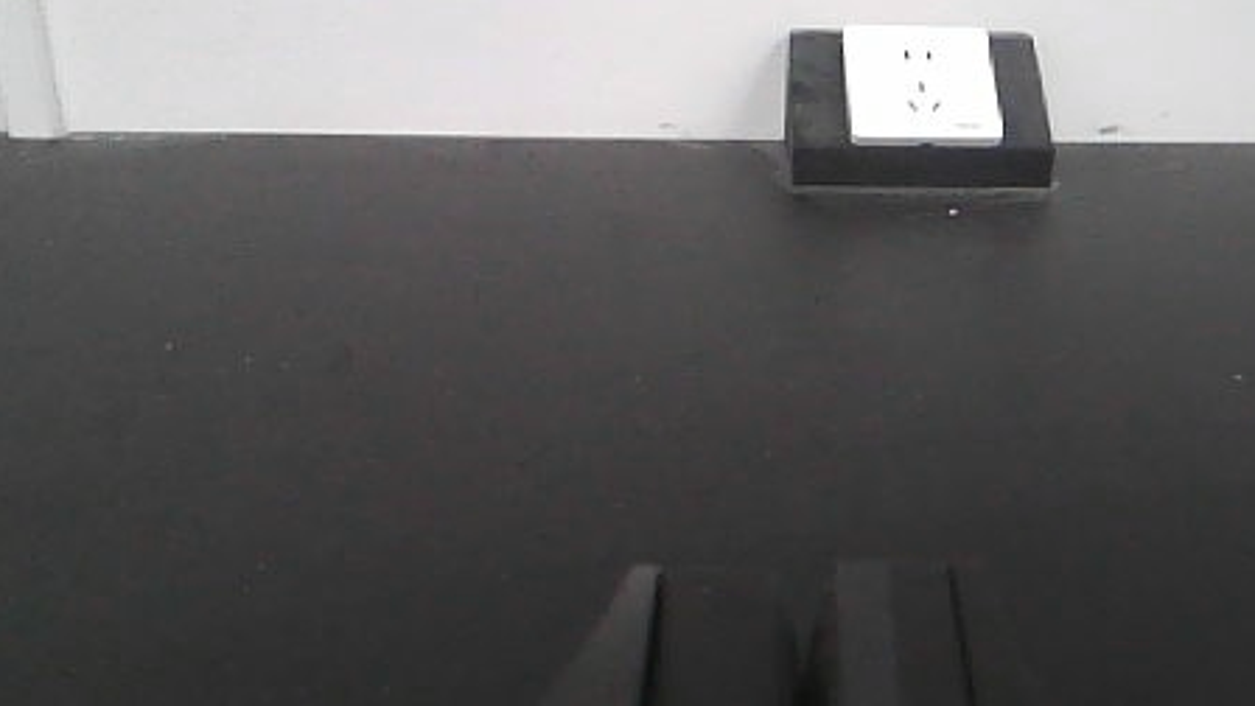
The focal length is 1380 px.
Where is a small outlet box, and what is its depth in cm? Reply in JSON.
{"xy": [897, 155], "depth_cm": 75.4}
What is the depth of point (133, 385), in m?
0.517
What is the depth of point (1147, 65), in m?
0.836
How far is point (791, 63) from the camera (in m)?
0.793
